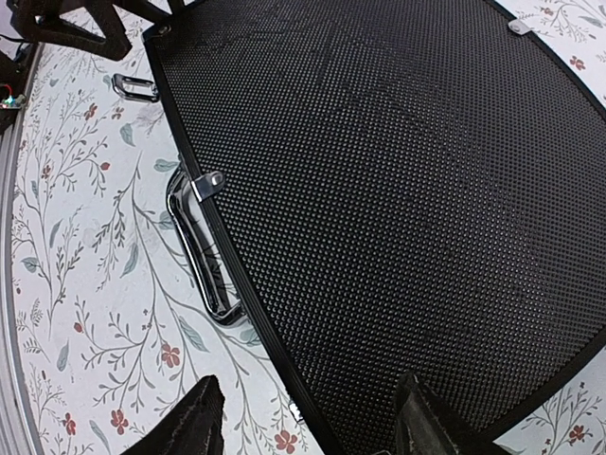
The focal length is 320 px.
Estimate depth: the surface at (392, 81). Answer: 0.133 m.
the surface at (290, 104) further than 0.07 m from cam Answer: Yes.
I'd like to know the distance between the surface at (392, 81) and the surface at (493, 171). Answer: 0.060 m.
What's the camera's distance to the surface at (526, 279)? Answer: 0.101 m.
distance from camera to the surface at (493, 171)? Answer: 0.114 m.
